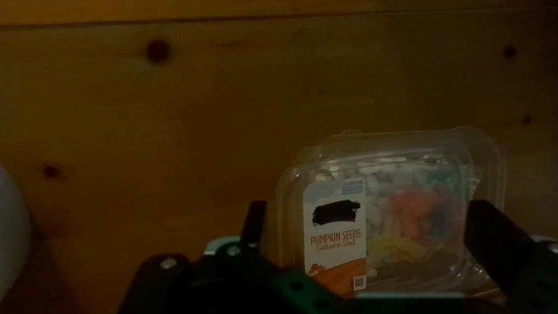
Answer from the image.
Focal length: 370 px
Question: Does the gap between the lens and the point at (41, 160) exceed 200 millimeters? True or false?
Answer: true

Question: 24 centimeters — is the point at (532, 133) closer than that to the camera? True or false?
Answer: false

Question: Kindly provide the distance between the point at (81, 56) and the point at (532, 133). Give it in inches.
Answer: 17.3

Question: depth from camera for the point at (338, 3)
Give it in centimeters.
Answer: 32.6

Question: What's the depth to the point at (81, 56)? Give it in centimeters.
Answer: 28.5

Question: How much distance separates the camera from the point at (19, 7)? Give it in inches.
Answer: 10.7

